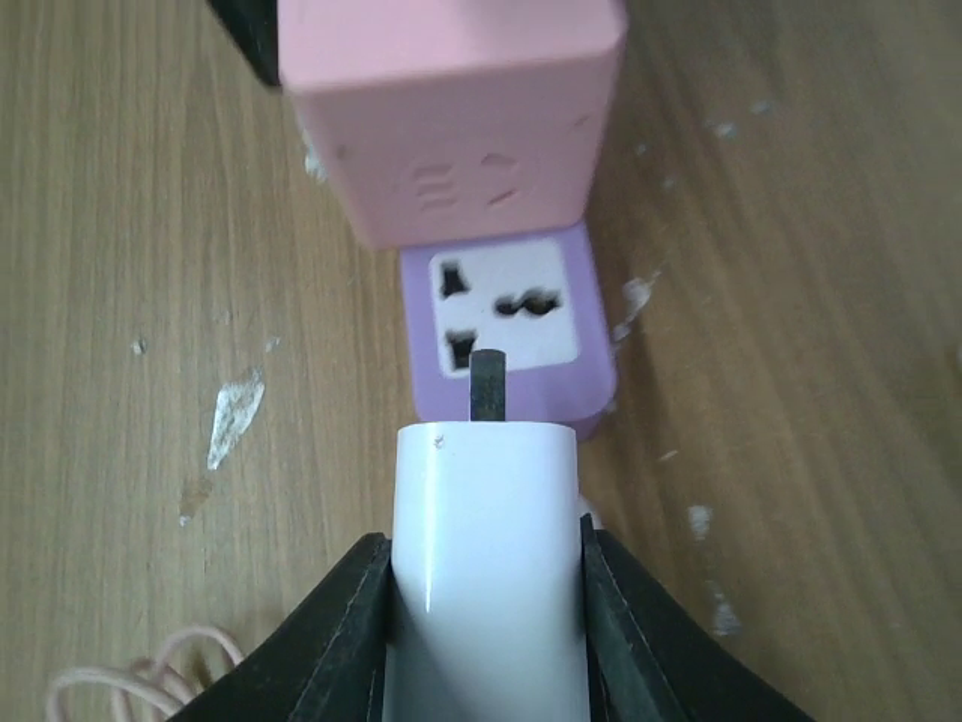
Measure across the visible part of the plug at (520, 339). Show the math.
True size ≈ 4.9 cm
Endpoints: (410, 355), (607, 327)
Apparent size = √((607 − 410)² + (355 − 327)²) = 199 px
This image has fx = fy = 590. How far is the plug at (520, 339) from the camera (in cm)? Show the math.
Depth = focal length × true size ÷ apparent size = 590 × 4.9 ÷ 199 = 14.5 cm
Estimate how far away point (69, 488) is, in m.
0.168
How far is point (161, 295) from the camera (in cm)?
18.6
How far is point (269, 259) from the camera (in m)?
0.189
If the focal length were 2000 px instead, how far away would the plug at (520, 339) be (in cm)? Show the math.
Depth = focal length × true size ÷ apparent size = 2000 × 4.9 ÷ 199 = 49.2 cm
